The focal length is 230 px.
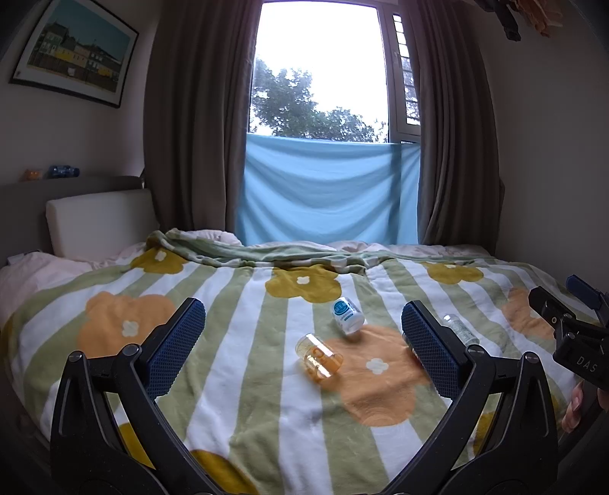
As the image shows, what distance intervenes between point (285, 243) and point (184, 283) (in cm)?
46.8

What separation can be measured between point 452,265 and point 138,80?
1.833 m

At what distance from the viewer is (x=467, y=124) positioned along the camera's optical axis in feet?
3.394

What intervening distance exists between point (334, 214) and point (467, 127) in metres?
0.993

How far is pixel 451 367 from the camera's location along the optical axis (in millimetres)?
62

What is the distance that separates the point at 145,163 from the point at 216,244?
68.6cm

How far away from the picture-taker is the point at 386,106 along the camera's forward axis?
1.262 metres

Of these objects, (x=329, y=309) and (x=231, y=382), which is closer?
(x=231, y=382)

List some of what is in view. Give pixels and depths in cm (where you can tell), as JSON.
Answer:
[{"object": "blue label", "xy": [341, 308], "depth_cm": 53.3}, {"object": "flowered blanket", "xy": [244, 381], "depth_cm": 35.3}, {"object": "small orange see-through cup", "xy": [319, 362]}, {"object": "headboard cushion", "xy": [99, 221]}]

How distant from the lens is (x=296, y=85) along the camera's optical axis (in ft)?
3.972

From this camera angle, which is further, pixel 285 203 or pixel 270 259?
pixel 285 203

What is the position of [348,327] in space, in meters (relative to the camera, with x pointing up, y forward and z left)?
(-0.214, 0.509, -0.103)

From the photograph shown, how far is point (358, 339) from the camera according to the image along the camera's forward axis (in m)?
0.493

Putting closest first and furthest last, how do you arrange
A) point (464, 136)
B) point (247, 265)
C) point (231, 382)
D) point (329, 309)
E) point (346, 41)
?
1. point (231, 382)
2. point (329, 309)
3. point (247, 265)
4. point (464, 136)
5. point (346, 41)

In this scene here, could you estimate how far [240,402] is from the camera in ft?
1.002

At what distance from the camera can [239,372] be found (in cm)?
37.3

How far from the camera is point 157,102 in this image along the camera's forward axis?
95.3 cm

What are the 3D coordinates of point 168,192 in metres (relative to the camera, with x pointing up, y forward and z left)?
(0.221, 1.069, 0.713)
